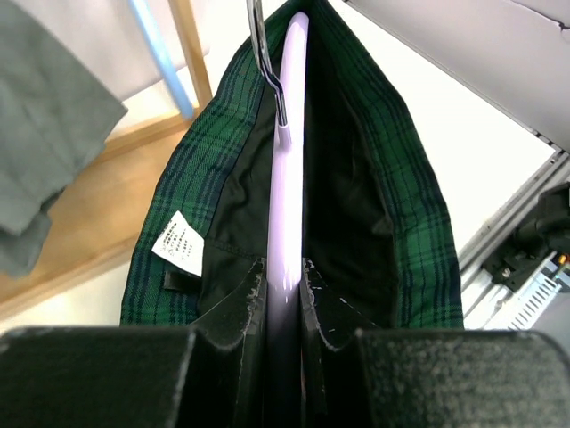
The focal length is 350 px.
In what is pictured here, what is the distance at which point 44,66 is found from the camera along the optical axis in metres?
0.421

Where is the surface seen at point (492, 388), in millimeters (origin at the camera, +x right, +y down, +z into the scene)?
(18, 15, 30)

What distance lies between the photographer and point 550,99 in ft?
2.459

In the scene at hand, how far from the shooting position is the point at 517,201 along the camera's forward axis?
68.2 centimetres

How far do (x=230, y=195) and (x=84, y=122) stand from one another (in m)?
0.342

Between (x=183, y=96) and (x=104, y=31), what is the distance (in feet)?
1.725

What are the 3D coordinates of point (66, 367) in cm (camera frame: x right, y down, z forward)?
(-2.0, 1.4, 3.1)

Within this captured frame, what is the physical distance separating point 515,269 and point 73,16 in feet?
2.902

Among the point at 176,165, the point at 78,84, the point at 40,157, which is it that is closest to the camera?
the point at 176,165

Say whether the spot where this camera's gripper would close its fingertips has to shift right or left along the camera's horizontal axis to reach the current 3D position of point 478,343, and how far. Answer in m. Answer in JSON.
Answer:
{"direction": "right", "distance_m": 0.020}

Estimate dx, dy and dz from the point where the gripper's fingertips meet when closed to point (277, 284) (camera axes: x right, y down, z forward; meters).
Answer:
(-0.001, 0.004, -0.042)

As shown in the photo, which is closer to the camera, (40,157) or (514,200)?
(40,157)

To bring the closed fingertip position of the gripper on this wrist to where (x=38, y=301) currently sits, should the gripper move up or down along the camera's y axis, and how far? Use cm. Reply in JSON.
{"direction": "down", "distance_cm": 12.8}

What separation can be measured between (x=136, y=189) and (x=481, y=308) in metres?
0.665

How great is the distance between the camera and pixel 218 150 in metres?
0.224

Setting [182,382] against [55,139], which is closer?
[182,382]

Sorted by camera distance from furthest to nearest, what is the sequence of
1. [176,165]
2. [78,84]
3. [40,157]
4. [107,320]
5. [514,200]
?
[514,200], [107,320], [78,84], [40,157], [176,165]

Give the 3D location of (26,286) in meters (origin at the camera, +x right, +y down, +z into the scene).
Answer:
(-0.416, 0.116, 0.549)

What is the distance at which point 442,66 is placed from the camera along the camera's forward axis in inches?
34.17

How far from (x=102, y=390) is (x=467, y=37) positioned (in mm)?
999

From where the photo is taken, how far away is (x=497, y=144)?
741 mm

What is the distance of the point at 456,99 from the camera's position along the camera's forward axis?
0.796 metres

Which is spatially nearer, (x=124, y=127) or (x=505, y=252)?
(x=505, y=252)

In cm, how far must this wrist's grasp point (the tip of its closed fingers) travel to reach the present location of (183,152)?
10.8

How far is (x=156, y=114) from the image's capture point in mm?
770

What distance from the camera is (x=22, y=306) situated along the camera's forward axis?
560 mm

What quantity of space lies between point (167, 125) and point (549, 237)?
71.2 centimetres
